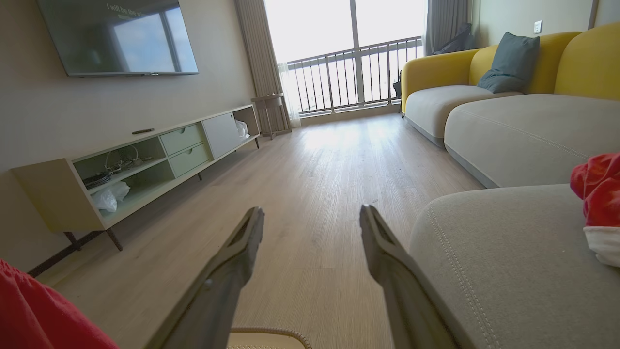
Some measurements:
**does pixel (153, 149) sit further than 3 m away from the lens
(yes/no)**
No

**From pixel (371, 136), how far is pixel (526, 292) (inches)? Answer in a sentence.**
The Euclidean distance from pixel (371, 136) to pixel (526, 292) measures 84.9 in.

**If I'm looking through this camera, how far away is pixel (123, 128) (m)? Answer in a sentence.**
Along the camera's viewing axis, pixel (123, 128) is 1.552 m out.

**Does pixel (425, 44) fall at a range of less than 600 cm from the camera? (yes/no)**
Yes

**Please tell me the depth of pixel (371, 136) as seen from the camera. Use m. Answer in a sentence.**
From the lens, pixel (371, 136) is about 2.321 m away.

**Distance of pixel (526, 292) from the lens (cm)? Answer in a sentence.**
From the lens, pixel (526, 292) is about 25.4 cm away.

